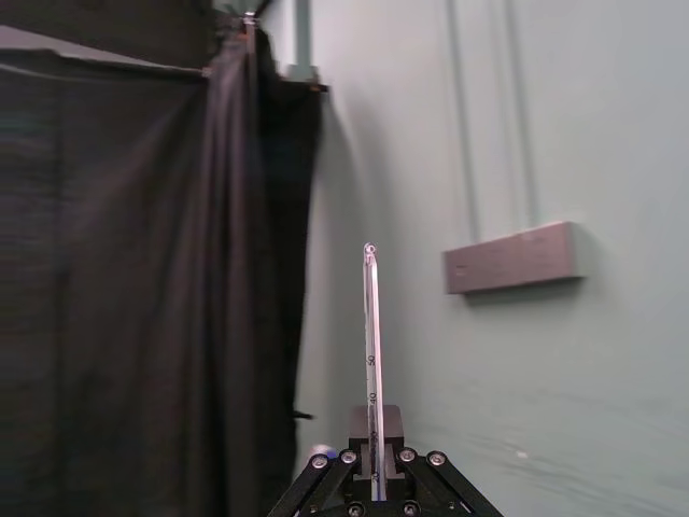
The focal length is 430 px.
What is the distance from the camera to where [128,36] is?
2.542 m

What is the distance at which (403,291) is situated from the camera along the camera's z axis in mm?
1009

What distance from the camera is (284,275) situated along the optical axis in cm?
121.8

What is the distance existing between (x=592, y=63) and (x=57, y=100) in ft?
3.999

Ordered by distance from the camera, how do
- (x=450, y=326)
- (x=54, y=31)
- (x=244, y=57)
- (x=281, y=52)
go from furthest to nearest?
(x=54, y=31), (x=281, y=52), (x=244, y=57), (x=450, y=326)

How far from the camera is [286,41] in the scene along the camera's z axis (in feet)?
5.041

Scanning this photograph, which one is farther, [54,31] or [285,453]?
[54,31]

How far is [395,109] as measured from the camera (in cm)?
105.7

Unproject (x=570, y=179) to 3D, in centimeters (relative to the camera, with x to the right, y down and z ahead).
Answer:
(35.5, -13.8, 67.5)

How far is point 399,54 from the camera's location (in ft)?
3.441

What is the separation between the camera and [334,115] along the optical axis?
1313mm

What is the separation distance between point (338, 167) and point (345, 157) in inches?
1.75

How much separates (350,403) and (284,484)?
1.071 ft

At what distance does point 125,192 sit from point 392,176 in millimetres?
699

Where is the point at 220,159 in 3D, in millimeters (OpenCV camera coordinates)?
(-316, -260, 1042)

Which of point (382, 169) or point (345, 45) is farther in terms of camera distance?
point (345, 45)

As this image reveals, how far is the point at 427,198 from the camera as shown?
0.948 m
